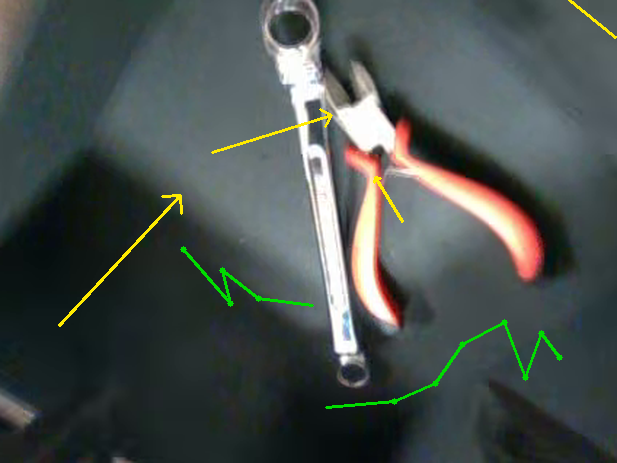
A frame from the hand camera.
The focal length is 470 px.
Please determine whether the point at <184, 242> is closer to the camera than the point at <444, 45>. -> No.
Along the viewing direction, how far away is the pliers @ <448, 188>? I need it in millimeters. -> Approx. 169 millimeters.
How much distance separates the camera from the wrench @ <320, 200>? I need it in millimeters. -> Approx. 184 millimeters.
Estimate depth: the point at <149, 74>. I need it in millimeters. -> Approx. 174 millimeters.
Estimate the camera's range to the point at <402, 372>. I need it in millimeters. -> Approx. 225 millimeters.
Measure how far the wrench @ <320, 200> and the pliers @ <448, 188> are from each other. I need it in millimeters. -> Approx. 48 millimeters.
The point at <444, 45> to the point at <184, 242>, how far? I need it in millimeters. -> Approx. 131 millimeters.
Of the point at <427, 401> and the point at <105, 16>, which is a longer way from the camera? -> The point at <427, 401>.
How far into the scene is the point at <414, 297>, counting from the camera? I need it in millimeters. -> Approx. 204 millimeters.
